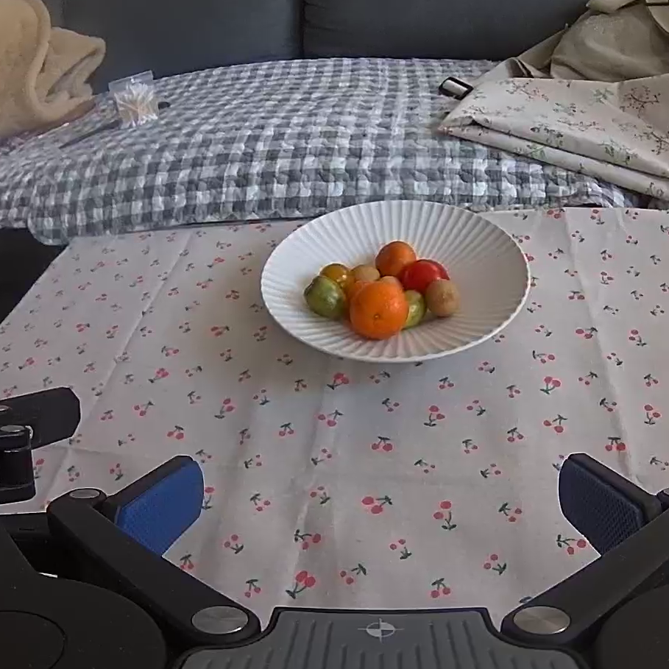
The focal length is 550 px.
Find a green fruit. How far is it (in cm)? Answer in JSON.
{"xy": [324, 296], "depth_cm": 41.6}
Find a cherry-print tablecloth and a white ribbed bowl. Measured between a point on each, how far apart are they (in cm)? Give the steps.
Cherry-print tablecloth: at (639, 372), depth ≈ 38.3 cm
White ribbed bowl: at (478, 254), depth ≈ 47.2 cm
Gap across the image ≈ 14.8 cm
Depth gap = 47.2 − 38.3 = 8.9 cm
Total distance = √(gap across the image² + depth gap²) = √(14.8² + 8.9²) = 17.3 cm
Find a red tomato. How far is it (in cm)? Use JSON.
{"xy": [424, 274], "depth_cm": 44.1}
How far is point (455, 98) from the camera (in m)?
0.736
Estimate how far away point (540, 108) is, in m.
0.641
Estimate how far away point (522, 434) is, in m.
0.352
